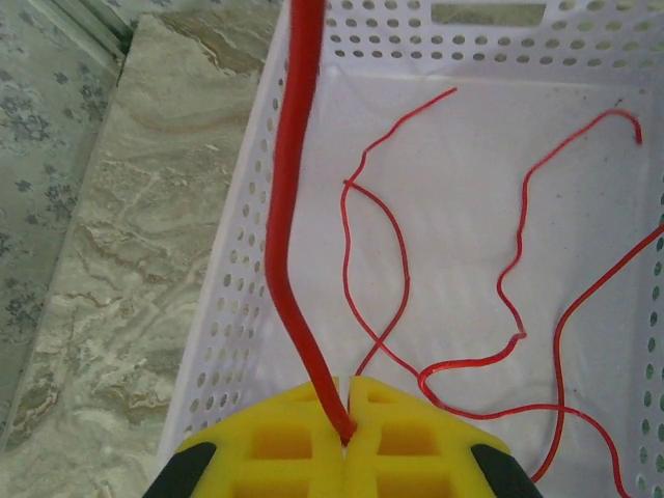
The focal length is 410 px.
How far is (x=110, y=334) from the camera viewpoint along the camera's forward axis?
33.2cm

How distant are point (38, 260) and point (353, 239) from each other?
327 mm

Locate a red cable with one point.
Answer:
(285,239)

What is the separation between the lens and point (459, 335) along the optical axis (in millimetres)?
268

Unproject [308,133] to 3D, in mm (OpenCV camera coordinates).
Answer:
(-23, -94, 328)

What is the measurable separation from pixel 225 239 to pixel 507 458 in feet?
0.653

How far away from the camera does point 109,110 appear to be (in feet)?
1.285

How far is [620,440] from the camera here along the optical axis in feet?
0.762

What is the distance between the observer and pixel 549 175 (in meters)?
0.278

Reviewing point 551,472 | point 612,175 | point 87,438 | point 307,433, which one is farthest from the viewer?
point 87,438

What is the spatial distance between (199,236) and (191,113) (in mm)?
118

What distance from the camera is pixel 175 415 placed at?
0.216 m

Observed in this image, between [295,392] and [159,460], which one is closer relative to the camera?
[295,392]

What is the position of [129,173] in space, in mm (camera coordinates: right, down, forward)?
(-189, -69, 367)

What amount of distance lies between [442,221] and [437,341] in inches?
3.28

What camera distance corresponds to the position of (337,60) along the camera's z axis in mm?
322

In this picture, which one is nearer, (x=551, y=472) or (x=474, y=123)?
(x=551, y=472)

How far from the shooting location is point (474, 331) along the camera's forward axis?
0.266m
